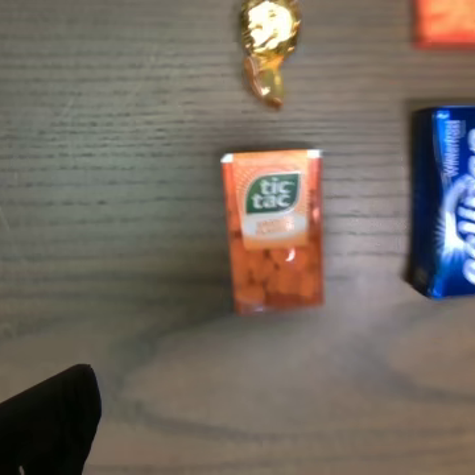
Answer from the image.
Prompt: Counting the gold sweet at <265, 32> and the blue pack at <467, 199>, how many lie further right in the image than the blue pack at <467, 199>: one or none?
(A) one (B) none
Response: B

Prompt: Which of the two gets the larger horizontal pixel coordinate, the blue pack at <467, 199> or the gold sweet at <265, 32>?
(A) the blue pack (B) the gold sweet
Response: A

